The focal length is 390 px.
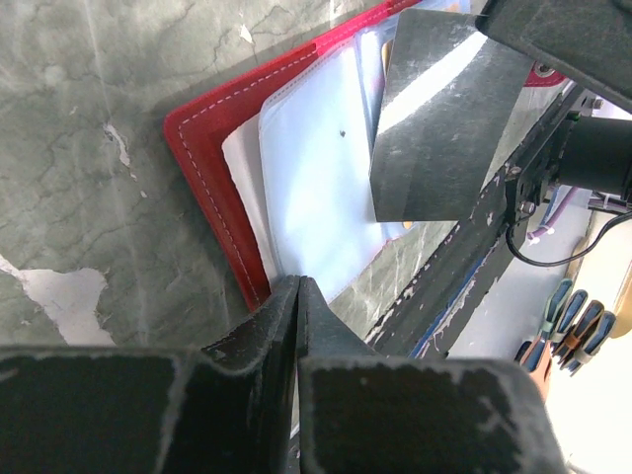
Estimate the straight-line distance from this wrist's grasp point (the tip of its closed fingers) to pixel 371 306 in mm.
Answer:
71

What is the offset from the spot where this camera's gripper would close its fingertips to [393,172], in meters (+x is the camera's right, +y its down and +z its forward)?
(0.032, -0.047, 0.014)

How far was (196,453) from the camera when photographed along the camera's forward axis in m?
0.037

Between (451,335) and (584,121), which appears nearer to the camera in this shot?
(451,335)

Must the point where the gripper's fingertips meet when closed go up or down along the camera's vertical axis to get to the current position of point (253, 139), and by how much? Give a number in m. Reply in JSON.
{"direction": "up", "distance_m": 0.048}

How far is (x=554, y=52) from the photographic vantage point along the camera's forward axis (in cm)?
13.0

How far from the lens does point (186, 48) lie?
0.100 meters

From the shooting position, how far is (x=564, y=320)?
630 mm

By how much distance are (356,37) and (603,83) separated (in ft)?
0.289

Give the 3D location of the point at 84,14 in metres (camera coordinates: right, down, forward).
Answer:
(-0.050, -0.049, 0.083)

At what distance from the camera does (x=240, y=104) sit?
110 millimetres

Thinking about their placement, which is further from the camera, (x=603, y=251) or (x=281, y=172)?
(x=603, y=251)

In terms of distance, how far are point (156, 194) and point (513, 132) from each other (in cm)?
27.4

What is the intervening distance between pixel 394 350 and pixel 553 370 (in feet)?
1.786

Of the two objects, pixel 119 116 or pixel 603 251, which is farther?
pixel 603 251

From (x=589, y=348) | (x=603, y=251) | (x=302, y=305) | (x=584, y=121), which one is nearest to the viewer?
(x=302, y=305)

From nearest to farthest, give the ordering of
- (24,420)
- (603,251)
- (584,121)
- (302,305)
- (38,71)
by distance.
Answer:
(24,420) → (38,71) → (302,305) → (584,121) → (603,251)

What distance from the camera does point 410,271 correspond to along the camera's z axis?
0.764 ft

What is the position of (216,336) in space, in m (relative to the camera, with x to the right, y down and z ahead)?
(-0.035, 0.034, 0.138)

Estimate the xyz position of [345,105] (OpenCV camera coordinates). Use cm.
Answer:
(1.1, -4.8, 13.8)

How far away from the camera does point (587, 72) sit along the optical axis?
133mm

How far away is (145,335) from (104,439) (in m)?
0.094

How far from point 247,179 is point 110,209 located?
1.51 inches

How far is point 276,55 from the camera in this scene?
12.1 centimetres

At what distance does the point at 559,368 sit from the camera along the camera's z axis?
64.0 cm

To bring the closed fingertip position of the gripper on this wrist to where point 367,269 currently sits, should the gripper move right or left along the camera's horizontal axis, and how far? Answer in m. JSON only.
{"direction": "right", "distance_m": 0.026}

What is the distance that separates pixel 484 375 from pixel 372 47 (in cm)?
13.1
